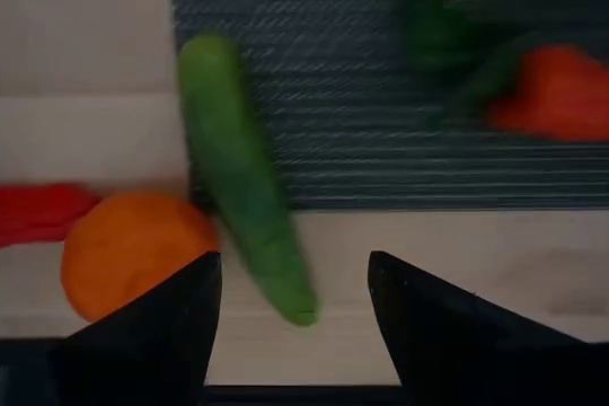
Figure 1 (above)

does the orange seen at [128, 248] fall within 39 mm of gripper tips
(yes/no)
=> no
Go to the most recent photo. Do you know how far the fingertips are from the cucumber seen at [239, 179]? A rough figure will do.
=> roughly 79 mm
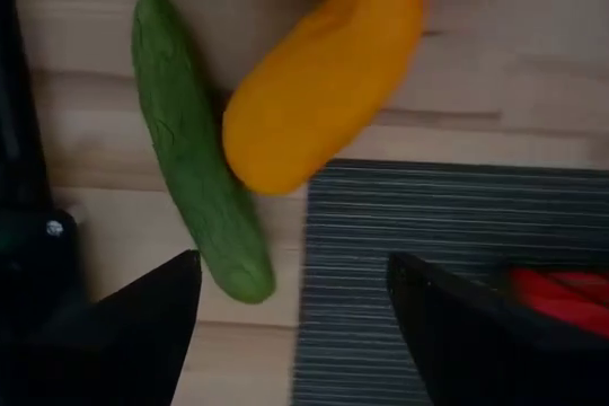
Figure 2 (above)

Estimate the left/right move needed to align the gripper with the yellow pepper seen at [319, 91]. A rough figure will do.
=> right 12 mm
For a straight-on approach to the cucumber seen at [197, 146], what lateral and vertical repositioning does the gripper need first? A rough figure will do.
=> left 43 mm, then up 22 mm
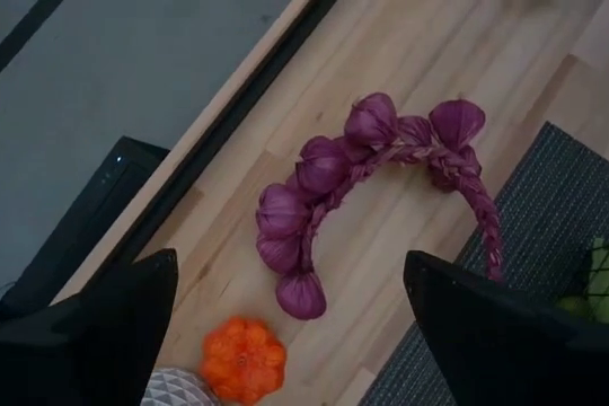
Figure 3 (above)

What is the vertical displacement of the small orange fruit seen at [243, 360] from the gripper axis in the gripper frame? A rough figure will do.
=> down 175 mm
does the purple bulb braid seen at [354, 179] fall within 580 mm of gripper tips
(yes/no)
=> yes
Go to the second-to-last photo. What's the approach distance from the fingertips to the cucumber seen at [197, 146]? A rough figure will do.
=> roughly 78 mm
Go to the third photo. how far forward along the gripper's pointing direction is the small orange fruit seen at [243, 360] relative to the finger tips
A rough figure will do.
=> roughly 152 mm
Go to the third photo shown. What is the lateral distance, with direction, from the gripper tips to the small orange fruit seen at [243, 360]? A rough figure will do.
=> left 29 mm
